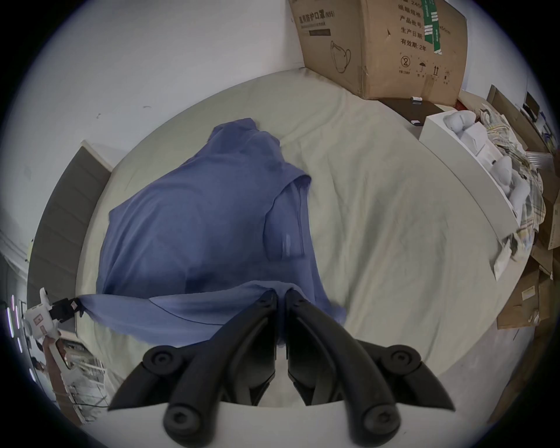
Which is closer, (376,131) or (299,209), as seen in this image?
(299,209)

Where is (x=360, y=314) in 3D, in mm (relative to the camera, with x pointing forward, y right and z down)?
(154, 91, 102)

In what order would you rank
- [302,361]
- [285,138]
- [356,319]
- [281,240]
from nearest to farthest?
1. [302,361]
2. [356,319]
3. [281,240]
4. [285,138]

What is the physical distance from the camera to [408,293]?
0.487 ft

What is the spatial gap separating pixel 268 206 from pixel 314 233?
0.255 feet

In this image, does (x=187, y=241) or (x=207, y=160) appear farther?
(x=207, y=160)

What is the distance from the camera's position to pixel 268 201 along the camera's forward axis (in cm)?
24.4

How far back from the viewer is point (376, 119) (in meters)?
0.30

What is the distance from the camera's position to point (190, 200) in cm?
29.2

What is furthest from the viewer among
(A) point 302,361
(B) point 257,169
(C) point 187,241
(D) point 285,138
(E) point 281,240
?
(D) point 285,138

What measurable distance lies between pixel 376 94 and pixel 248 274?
0.57m

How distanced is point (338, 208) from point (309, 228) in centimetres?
5.0

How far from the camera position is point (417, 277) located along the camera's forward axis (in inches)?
6.01

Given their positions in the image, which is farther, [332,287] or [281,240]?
[281,240]

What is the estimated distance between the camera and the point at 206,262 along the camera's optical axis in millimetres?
224

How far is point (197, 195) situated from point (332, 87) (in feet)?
1.77

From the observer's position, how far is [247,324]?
0.07 metres

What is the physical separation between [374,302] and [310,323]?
0.14 metres

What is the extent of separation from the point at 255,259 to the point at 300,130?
0.28 m

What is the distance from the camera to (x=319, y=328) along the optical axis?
2.48 inches

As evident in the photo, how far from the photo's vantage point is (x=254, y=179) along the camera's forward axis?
272 millimetres

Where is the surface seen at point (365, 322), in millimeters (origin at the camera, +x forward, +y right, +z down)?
(149, 96, 110)

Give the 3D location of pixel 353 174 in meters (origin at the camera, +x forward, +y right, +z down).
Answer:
(0.239, 0.116, -0.079)
